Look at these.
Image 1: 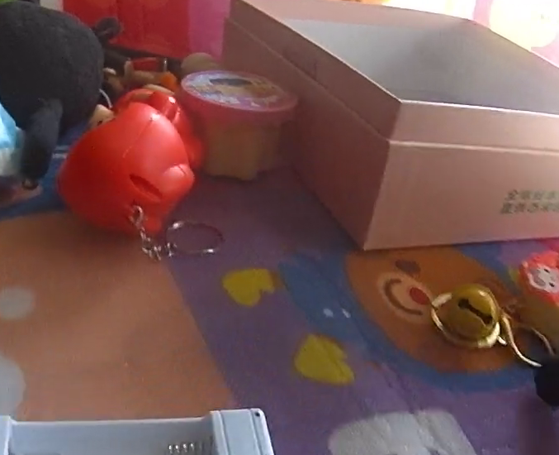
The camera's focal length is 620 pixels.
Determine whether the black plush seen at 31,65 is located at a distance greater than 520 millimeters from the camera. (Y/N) N
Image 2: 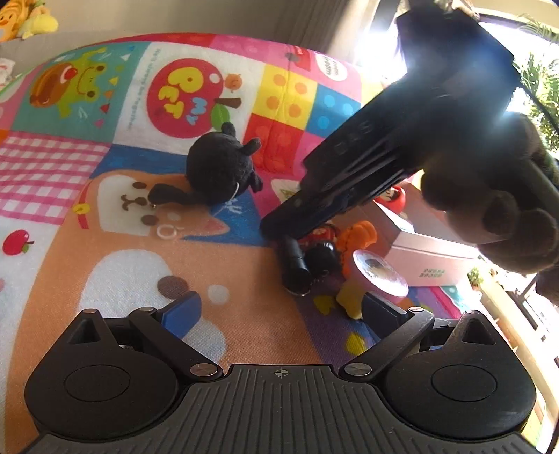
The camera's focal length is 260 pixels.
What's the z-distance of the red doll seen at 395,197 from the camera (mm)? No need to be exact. Somewhere near 355 millimeters.
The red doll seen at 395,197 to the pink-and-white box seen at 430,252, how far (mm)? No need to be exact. ~136 millimeters
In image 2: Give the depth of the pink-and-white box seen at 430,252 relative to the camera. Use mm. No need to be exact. Approximately 239 millimeters.
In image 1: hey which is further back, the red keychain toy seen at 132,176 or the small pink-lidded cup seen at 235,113 The small pink-lidded cup sits farther back.
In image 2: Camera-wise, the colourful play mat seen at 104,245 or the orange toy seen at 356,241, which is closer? The colourful play mat is closest.
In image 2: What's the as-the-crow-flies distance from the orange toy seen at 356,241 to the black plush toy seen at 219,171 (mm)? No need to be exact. About 146 millimeters.
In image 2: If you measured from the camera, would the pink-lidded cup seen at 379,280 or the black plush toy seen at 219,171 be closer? It's the pink-lidded cup.
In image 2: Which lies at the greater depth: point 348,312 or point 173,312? Point 348,312, it's more distant.
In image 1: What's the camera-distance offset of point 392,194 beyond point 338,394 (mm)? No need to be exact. Roughly 61 millimeters farther from the camera.
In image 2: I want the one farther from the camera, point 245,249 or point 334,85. Point 334,85 is the farther one.
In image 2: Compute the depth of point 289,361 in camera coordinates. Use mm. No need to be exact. 153 millimeters or so.
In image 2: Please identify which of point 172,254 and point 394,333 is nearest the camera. Point 394,333, I think.
